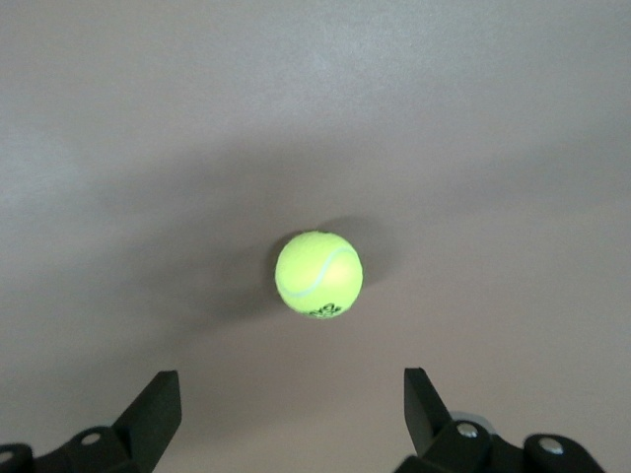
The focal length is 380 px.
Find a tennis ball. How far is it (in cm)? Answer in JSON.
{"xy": [318, 278], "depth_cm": 28.0}
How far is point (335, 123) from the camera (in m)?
0.299
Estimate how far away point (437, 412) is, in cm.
11.6
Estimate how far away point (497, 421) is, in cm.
40.6
